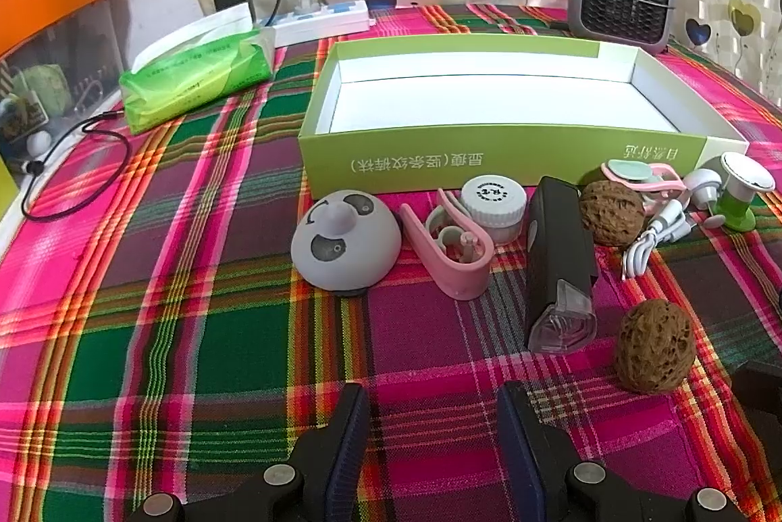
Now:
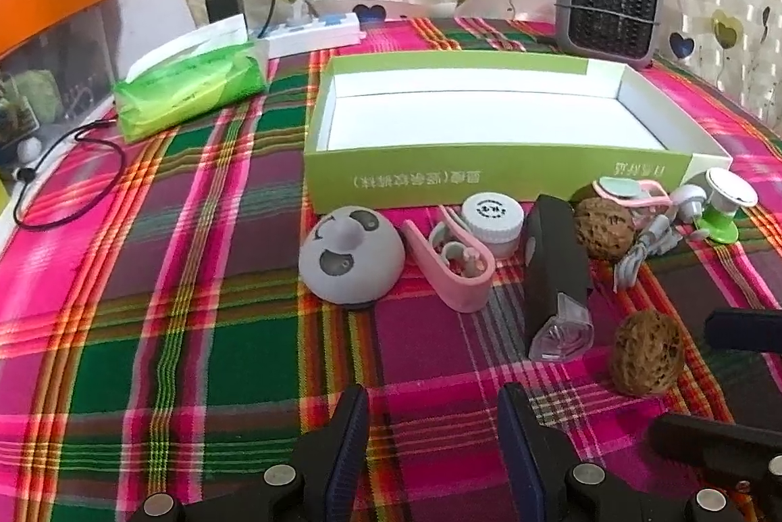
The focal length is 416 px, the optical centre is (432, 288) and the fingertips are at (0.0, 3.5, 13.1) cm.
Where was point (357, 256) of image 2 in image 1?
[349, 241]
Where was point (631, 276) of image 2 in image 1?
[640, 263]
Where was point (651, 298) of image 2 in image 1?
[661, 287]
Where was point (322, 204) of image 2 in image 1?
[319, 189]
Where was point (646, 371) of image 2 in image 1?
[652, 365]
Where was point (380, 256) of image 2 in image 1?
[374, 241]
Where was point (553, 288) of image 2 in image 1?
[554, 275]
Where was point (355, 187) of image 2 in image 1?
[352, 171]
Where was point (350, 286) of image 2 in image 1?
[342, 272]
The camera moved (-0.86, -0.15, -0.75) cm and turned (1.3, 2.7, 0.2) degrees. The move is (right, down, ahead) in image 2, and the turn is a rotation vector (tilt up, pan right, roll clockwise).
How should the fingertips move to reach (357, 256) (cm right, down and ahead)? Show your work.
Match in image 1: (349, 241)
Lens distortion: small
With the camera's turn undone = (349, 241) rotated by (-1.3, -2.7, -0.2) degrees = (328, 250)
Disparity in x = 328 - 357 = -29 px
Pixels from centre = 328 - 432 = -104 px
Depth = (focal length * move right - pixels from centre * move ahead) / disparity = (416 * (-0.86) - (-104) * (-0.75)) / (-29) = (-357.76 - 78) / (-29) = -435.76 / (-29) = 15.0 cm
Right of the camera = (x - centre x) * depth / focal length = (357 - 432) * 15.0 / 416 = -2.7 cm
Down from the camera = (y - centre y) * depth / focal length = (256 - 288) * 15.0 / 416 = -1.2 cm
From the fingertips = (right, down, depth) - fingertips = (-2.7, -1.2, 15.0) - (0.0, 3.5, 13.1) = (-2.7, -4.7, 1.9) cm
Would closing now pinch that exact spot? no
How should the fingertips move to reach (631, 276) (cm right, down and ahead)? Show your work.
Match in image 1: (640, 263)
Lens distortion: too large to triangulate
Depth ~ 16.3 cm
Right of the camera ~ 8.5 cm
Down from the camera ~ -0.5 cm
From the fingertips = (right, down, depth) - fingertips = (8.5, -0.5, 16.3) - (0.0, 3.5, 13.1) = (8.5, -4.0, 3.2) cm
Would closing now pinch that exact spot? no
